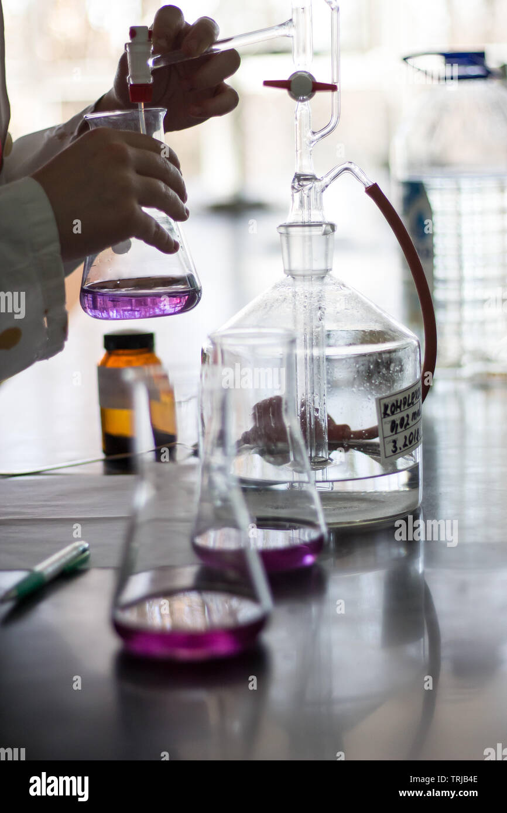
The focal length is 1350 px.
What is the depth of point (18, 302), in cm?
89.5
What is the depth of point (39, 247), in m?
0.888
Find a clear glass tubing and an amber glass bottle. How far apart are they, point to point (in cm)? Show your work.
Clear glass tubing: at (226, 44), depth ≈ 97.8 cm
Amber glass bottle: at (122, 402), depth ≈ 113.3 cm
Offset in the image plane ≈ 27.4 cm
Depth offset = 113.3 − 97.8 = 15.5 cm
Straight-line distance = √(offset in the image plane² + depth offset²) = √(27.4² + 15.5²) = 31.5 cm
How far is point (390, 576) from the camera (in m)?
0.798
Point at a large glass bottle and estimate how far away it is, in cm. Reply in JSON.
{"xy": [342, 382], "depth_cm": 85.9}
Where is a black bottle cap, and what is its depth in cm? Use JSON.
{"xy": [129, 341], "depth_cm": 113.9}
